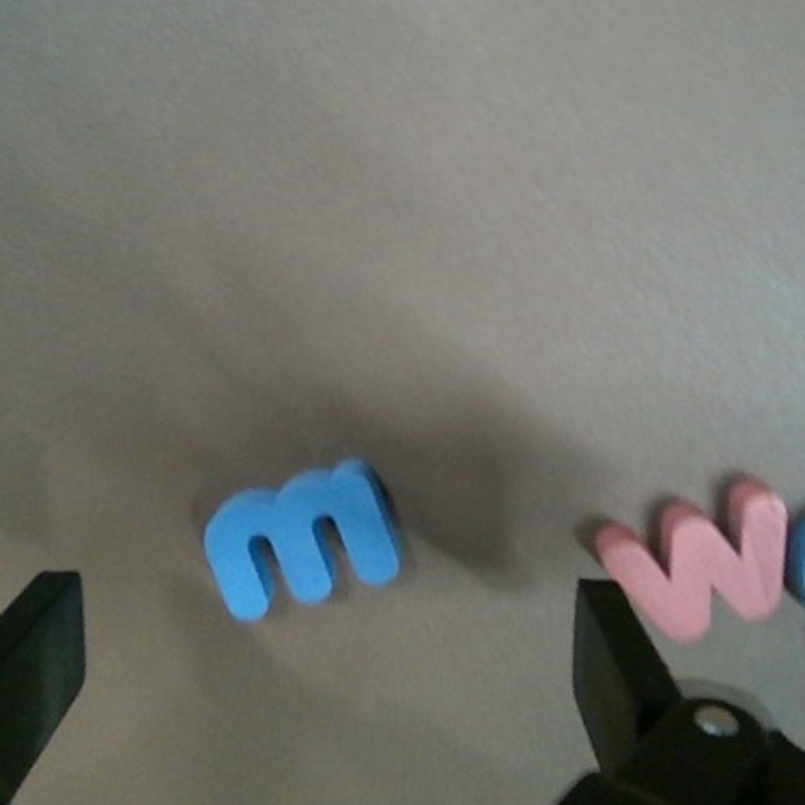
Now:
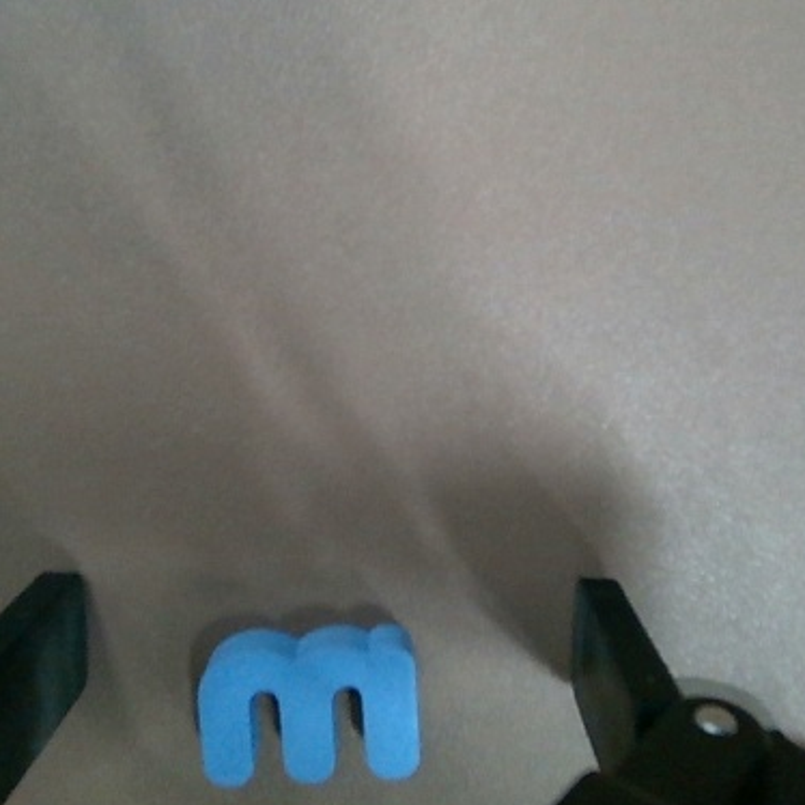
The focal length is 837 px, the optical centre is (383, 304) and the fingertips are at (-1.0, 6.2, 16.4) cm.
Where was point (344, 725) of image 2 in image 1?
[329, 546]
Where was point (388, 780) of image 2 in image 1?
[378, 586]
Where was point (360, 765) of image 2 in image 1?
[351, 575]
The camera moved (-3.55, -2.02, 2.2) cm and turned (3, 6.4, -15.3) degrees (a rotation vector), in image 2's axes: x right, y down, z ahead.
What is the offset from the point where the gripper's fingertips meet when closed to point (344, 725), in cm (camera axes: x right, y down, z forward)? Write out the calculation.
Same point in image 1: (329, 546)
Lens distortion: small
Corrected for the turn = (329, 546) rotated by (-3, -6.4, 15.3) degrees = (163, 562)
Parallax in x = 163 − 344 = -181 px
Pixels from centre = 163 − 383 = -220 px
Depth = (focal length × move right − pixels from centre × move ahead) / parallax = (837 × (-3.55) − (-220) × 2.2) / (-181) = (-2971.35 − (-484)) / (-181) = -2487.35 / (-181) = 13.7 cm
Right of the camera = (x − centre x) × depth / focal length = (344 − 383) × 13.7 / 837 = -0.6 cm
Down from the camera = (y − centre y) × depth / focal length = (725 − 304) × 13.7 / 837 = 6.9 cm
From the fingertips = (right, down, depth) − fingertips = (-0.6, 6.9, 13.7) − (-1.0, 6.2, 16.4) = (0.4, 0.7, -2.7) cm
Would closing now pinch that exact spot? maybe
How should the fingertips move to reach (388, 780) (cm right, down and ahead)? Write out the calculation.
Same point in image 1: (378, 586)
Lens distortion: small
Corrected for the turn = (378, 586) rotated by (-3, -6.4, 15.3) degrees = (201, 615)
Parallax in x = 201 − 388 = -187 px
Pixels from centre = 201 − 383 = -182 px
Depth = (focal length × move right − pixels from centre × move ahead) / parallax = (837 × (-3.55) − (-182) × 2.2) / (-187) = (-2971.35 − (-400.4)) / (-187) = -2570.95 / (-187) = 13.7 cm
Right of the camera = (x − centre x) × depth / focal length = (388 − 383) × 13.7 / 837 = 0.1 cm
Down from the camera = (y − centre y) × depth / focal length = (780 − 304) × 13.7 / 837 = 7.8 cm
From the fingertips = (right, down, depth) − fingertips = (0.1, 7.8, 13.7) − (-1.0, 6.2, 16.4) = (1.1, 1.6, -2.7) cm
Would closing now pinch that exact spot? maybe
